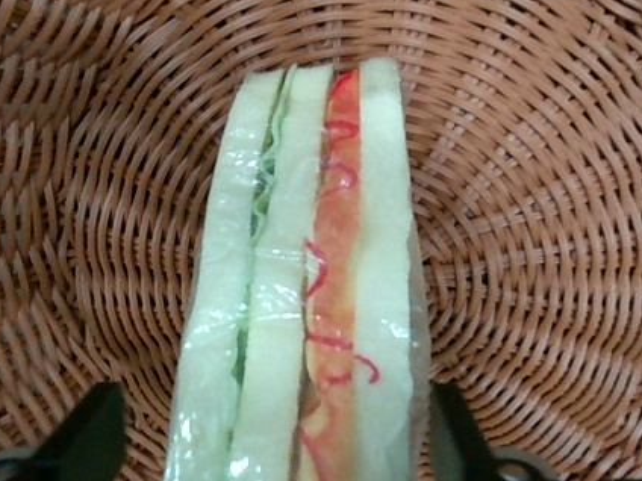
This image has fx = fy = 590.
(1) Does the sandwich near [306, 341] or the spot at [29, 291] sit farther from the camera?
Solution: The spot at [29, 291] is the farther one.
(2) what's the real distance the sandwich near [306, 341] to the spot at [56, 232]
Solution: The distance is about 12 cm.
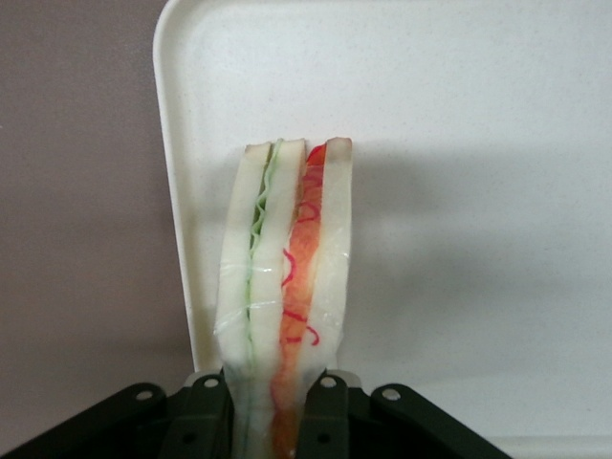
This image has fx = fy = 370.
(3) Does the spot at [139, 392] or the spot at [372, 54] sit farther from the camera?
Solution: The spot at [372, 54] is the farther one.
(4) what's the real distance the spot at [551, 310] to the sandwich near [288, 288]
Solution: The distance is about 16 cm.
